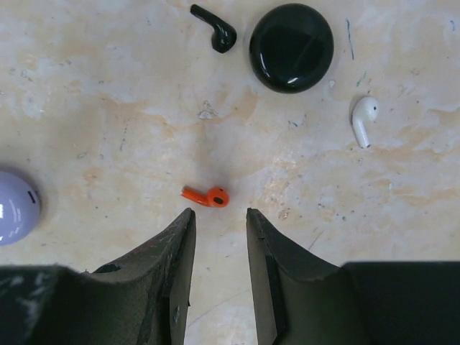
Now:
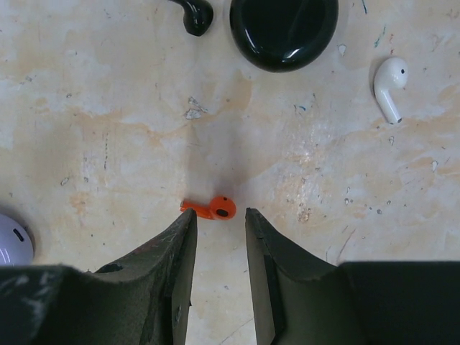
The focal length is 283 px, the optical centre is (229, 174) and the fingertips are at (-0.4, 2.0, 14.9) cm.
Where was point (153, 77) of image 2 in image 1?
[177, 79]
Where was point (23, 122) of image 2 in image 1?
[55, 98]
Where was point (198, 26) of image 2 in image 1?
[222, 45]
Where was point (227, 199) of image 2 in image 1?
[222, 190]
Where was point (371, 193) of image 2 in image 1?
[339, 202]
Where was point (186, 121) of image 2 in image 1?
[198, 120]
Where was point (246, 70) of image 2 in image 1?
[254, 86]
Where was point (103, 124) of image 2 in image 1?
[127, 111]
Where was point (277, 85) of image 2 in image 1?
[277, 102]
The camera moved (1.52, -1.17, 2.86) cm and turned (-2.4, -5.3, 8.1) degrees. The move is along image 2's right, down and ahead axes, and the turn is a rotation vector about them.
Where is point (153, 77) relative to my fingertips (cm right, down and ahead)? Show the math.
In image 1: (177, 79)
Lens distortion: small
Corrected for the turn = (177, 79) rotated by (2.4, 5.3, -8.1) degrees = (189, 74)
Parallax in x = 189 - 153 = 36 px
Pixels from centre = 189 - 229 = -40 px
Depth = (focal length · move right - pixels from centre · move ahead) / parallax = (283 · 1.52 - (-40) · 2.86) / 36 = (430.16 - (-114.4)) / 36 = 544.56 / 36 = 15.1 cm
Right of the camera = (x - centre x) · depth / focal length = (153 - 229) · 15.1 / 283 = -4.1 cm
Down from the camera = (y - centre y) · depth / focal length = (77 - 174) · 15.1 / 283 = -5.2 cm
Offset = (right, down, depth) - fingertips = (-4.1, -5.2, 15.1) - (-0.4, 2.0, 14.9) = (-3.7, -7.2, 0.2) cm
Would the fingertips close on that exact spot? no
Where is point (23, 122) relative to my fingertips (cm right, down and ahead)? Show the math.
In image 1: (55, 98)
Lens distortion: small
Corrected for the turn = (55, 98) rotated by (2.4, 5.3, -8.1) degrees = (78, 112)
Parallax in x = 78 - 23 = 55 px
Pixels from centre = 78 - 229 = -151 px
Depth = (focal length · move right - pixels from centre · move ahead) / parallax = (283 · 1.52 - (-151) · 2.86) / 55 = (430.16 - (-431.86)) / 55 = 862.02 / 55 = 15.7 cm
Right of the camera ≈ -11.6 cm
Down from the camera ≈ -3.0 cm
Offset = (right, down, depth) - fingertips = (-11.6, -3.0, 15.7) - (-0.4, 2.0, 14.9) = (-11.2, -5.0, 0.8) cm
Would the fingertips close on that exact spot? no
